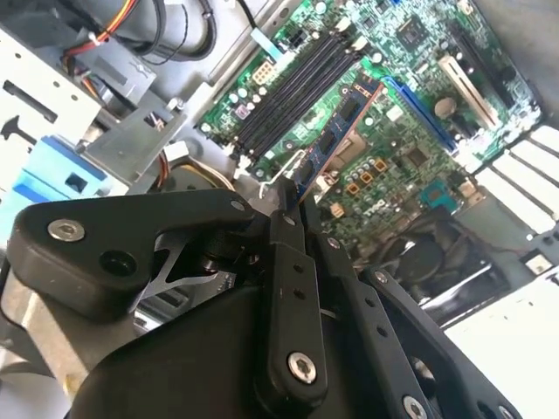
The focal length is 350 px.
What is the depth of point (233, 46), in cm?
31.6
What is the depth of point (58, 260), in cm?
6.3
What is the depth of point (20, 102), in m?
0.187
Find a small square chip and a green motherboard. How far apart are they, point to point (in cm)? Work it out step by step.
Small square chip: at (412, 34), depth ≈ 29.7 cm
Green motherboard: at (435, 48), depth ≈ 30.3 cm
Difference in the image plane ≈ 2.4 cm
Depth difference = 30.3 - 29.7 = 0.6 cm
Straight-line distance = √(difference in the image plane² + depth difference²) = √(2.4² + 0.6²) = 2.5 cm
